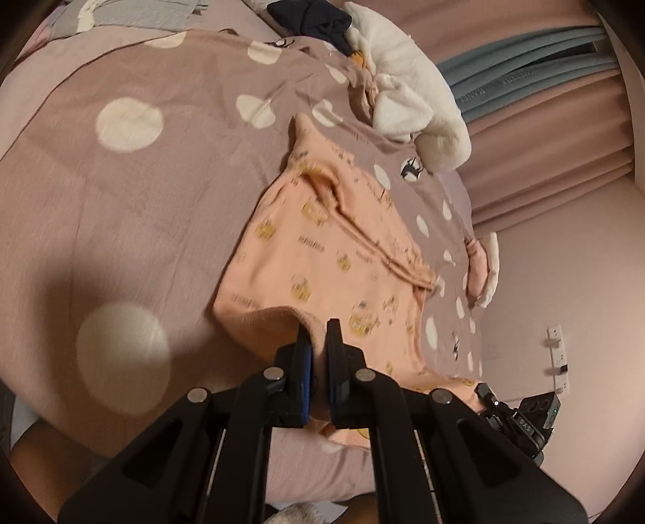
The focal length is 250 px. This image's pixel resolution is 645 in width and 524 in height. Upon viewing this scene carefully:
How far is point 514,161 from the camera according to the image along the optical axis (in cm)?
109.4

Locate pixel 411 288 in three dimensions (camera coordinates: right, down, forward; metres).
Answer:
(0.151, 0.042, 0.405)

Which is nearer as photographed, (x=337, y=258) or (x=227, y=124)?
(x=227, y=124)

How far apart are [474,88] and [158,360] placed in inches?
59.81

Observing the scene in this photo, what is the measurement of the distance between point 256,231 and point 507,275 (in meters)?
1.69

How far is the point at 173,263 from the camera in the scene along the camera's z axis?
15.2 centimetres

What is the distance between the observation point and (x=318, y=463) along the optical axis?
182mm

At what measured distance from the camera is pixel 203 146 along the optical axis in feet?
0.64

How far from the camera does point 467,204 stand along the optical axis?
1146 mm

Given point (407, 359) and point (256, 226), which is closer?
point (256, 226)

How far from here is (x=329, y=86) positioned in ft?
1.29

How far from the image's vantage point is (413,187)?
618mm

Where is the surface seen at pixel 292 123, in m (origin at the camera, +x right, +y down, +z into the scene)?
(-0.045, -0.201, 0.312)

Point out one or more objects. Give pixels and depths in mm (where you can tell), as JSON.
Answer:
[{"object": "white fleece", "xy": [407, 84], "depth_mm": 464}, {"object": "dark garment", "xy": [318, 17]}, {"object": "bed", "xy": [120, 210], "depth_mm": 128}]

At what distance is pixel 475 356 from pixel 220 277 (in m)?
0.90

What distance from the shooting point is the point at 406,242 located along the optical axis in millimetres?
430

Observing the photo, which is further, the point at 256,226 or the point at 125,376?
the point at 256,226

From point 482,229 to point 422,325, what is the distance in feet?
5.01
